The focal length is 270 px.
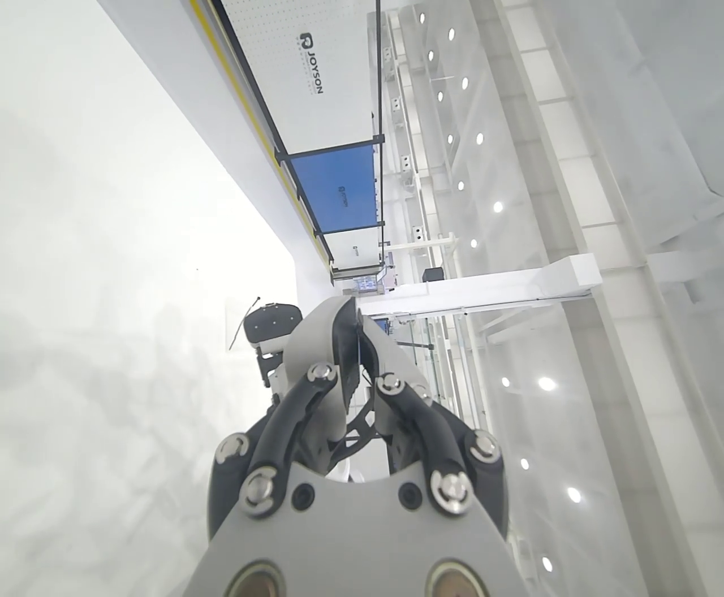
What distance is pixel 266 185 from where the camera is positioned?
192.3cm

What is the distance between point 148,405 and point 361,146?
2349mm

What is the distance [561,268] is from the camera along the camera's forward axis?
8.807ft

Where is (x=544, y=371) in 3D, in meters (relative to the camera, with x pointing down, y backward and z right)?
(0.752, -3.491, 2.549)

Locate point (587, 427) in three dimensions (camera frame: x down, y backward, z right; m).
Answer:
(1.280, -2.890, 2.633)

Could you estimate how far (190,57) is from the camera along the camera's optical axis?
119.7cm

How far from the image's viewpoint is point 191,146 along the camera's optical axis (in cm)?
35.7

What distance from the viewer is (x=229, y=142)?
4.868 ft

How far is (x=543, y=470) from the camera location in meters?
3.59

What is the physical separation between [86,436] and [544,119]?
4.32 metres

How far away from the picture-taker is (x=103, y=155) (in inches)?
9.25

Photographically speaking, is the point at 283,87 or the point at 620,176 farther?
the point at 620,176

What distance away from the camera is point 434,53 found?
494.9cm

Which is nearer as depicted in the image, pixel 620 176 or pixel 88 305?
pixel 88 305

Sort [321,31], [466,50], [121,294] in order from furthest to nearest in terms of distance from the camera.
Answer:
[466,50], [321,31], [121,294]

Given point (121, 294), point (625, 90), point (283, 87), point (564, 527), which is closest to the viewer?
point (121, 294)

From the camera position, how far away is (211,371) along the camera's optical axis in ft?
1.18

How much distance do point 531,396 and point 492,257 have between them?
7.263 ft

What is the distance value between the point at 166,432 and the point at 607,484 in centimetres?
411.0

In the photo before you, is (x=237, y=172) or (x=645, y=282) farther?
(x=645, y=282)

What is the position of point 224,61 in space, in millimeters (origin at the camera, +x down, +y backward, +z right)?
(-1521, -1490, -802)

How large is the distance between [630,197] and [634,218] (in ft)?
0.68

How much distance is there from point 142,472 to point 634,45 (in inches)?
164.95
